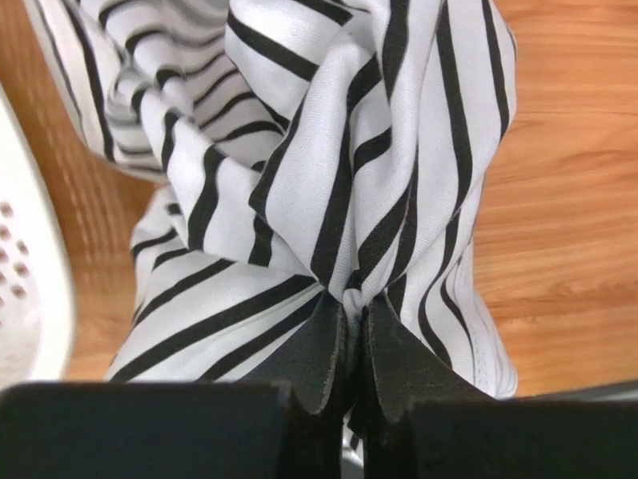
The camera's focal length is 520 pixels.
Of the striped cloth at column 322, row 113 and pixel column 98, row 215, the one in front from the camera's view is the striped cloth at column 322, row 113.
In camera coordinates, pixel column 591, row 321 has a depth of 13.8 in.
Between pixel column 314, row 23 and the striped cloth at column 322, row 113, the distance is 1.0 in.
